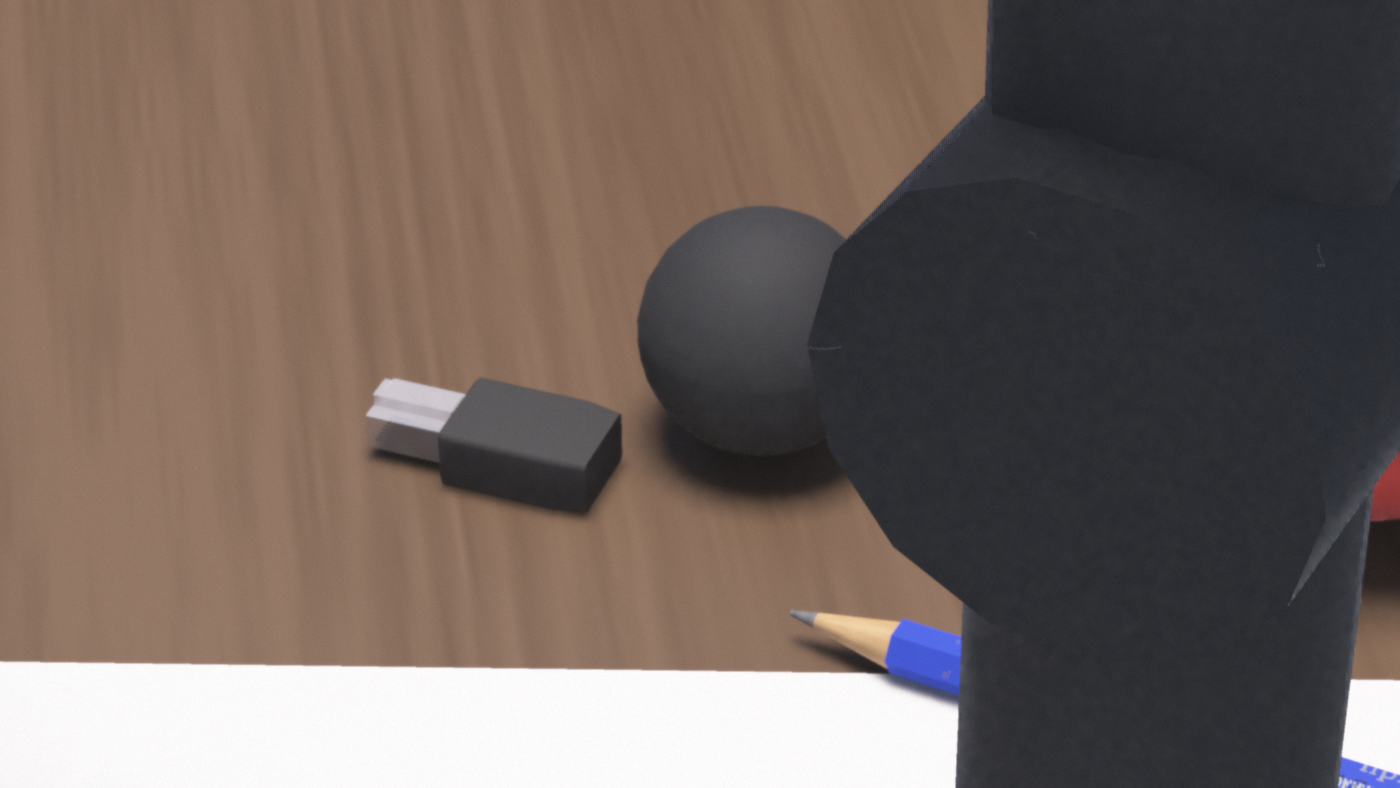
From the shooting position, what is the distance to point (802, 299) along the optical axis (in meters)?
0.67

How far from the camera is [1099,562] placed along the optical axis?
43.8cm

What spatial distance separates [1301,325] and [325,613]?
28.1 centimetres

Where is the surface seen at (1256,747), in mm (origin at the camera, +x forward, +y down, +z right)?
(468, 41, 65)

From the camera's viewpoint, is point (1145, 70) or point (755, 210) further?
point (755, 210)

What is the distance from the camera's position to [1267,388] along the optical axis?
0.41 m

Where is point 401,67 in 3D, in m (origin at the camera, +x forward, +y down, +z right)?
(0.800, -0.065, -0.059)

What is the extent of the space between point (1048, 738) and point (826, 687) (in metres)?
0.18

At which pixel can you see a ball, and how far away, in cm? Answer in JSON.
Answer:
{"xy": [739, 328], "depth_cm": 66.9}

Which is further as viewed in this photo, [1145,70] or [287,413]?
[287,413]

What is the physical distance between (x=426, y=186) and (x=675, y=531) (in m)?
0.12

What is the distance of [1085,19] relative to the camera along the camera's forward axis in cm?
41.4

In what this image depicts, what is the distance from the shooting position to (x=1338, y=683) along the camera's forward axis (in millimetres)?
474

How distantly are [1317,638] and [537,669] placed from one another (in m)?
0.21

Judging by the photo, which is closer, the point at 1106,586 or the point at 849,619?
the point at 1106,586

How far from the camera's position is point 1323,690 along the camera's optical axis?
47.2 centimetres

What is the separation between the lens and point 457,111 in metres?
0.79

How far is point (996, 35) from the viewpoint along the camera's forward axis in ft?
1.41
